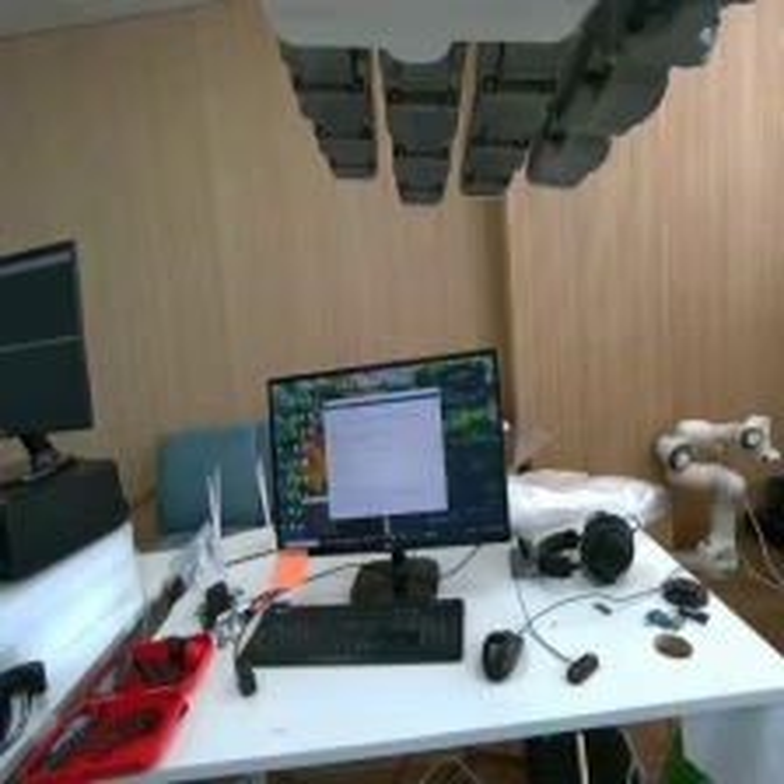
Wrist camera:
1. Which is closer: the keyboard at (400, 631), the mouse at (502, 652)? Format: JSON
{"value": "mouse"}
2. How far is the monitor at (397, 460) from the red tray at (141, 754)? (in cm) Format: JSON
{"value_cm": 62.3}
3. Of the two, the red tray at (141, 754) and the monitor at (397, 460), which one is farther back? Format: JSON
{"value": "monitor"}
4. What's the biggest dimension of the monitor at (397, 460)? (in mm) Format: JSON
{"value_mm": 547}
